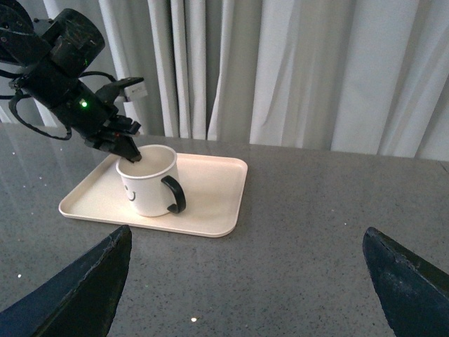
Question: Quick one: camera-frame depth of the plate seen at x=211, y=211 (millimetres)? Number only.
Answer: 472

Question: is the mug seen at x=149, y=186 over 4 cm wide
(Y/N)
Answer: Y

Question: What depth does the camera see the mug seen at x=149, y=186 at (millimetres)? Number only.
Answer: 419

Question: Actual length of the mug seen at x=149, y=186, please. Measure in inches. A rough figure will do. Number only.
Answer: 5

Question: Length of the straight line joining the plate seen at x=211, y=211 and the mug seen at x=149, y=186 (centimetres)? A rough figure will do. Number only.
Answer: 11

